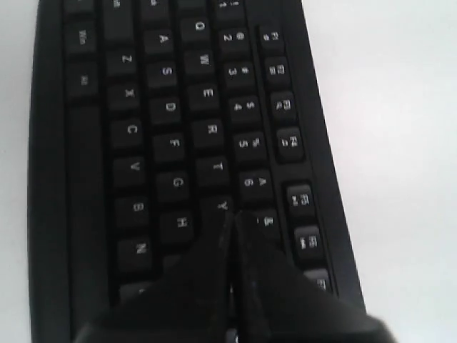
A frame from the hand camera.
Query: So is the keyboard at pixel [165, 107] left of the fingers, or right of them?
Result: Left.
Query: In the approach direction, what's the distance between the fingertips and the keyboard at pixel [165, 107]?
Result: 6.8 cm.
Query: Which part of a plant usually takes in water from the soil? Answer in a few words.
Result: The roots
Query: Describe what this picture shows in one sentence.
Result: A black keyboard lies on a white surface, with a dark gripper reaching over it from the bottom of the view.
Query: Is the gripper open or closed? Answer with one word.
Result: Closed
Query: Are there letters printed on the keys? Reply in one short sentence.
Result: Yes, the keys have white letters printed on them.
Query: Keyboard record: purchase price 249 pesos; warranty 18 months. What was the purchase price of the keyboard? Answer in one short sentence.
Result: The keyboard's purchase price was 249 pesos.
